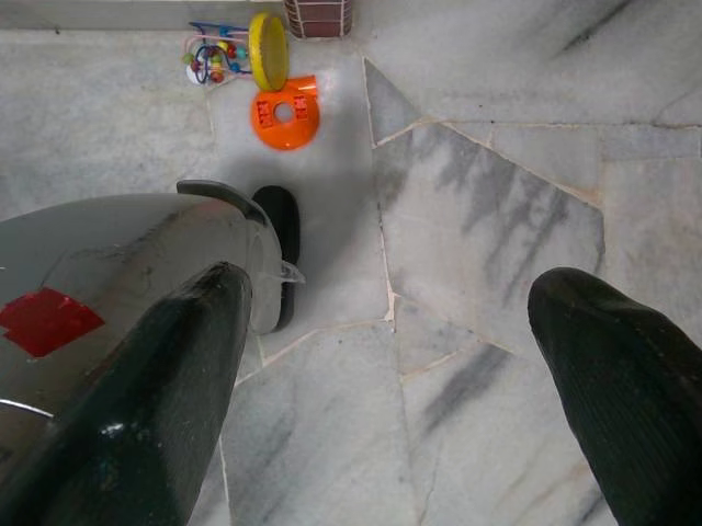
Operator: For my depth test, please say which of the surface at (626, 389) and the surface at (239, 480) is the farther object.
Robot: surface at (239, 480)
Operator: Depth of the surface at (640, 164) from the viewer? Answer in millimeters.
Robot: 619
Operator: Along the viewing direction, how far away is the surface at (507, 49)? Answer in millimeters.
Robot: 588
